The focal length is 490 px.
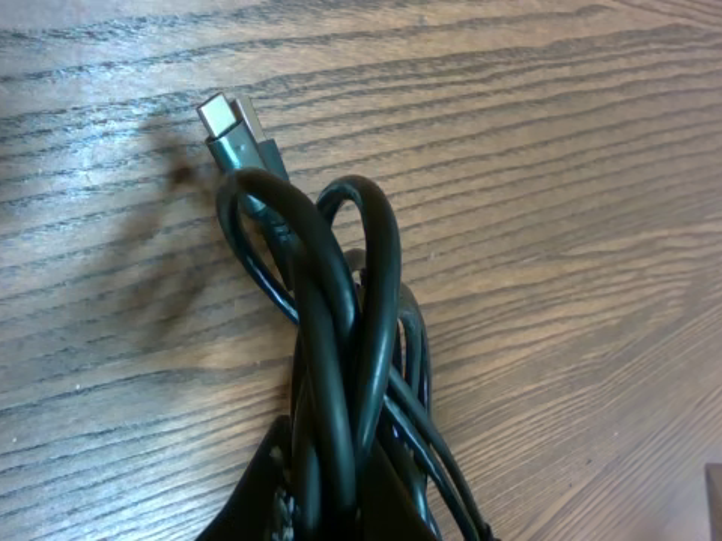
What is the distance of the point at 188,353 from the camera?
0.147 meters

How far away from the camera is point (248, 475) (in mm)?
69

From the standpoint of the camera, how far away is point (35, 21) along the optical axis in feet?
0.355

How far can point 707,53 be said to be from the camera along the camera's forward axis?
0.315 metres

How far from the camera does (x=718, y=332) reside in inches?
16.89

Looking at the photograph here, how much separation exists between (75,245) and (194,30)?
0.066 meters

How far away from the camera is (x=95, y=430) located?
134 millimetres

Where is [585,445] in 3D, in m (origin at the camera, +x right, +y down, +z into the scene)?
(0.145, 0.113, 0.323)

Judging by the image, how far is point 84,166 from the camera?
0.120 metres

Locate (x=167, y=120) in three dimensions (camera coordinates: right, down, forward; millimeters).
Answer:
(-53, -41, 130)

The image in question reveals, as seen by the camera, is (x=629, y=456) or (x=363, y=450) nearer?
(x=363, y=450)

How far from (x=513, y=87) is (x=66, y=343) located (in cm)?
19.4

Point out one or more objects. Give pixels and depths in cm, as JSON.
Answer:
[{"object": "silver-tipped plug", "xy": [227, 122], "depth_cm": 13.3}]

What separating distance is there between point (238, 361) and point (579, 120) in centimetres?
20.1

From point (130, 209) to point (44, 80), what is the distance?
0.036 m

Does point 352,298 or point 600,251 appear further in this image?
point 600,251

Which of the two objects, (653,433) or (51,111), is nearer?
(51,111)

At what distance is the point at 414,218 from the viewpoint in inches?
7.57
